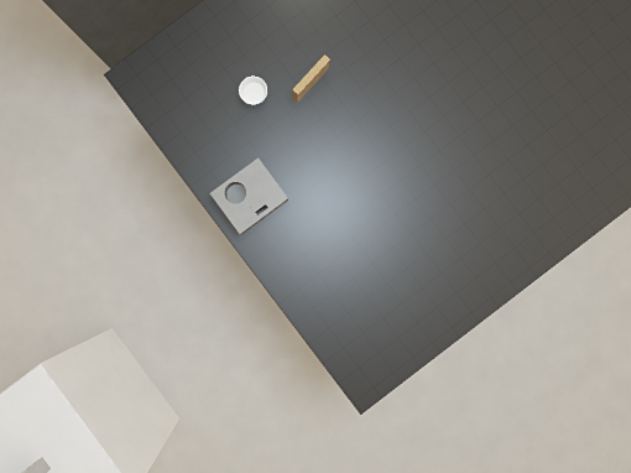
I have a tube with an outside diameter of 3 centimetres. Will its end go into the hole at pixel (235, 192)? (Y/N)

Y

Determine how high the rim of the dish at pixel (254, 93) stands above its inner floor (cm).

2 centimetres

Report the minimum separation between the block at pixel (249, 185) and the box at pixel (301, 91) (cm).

15 centimetres

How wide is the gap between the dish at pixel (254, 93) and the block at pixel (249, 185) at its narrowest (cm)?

12 centimetres

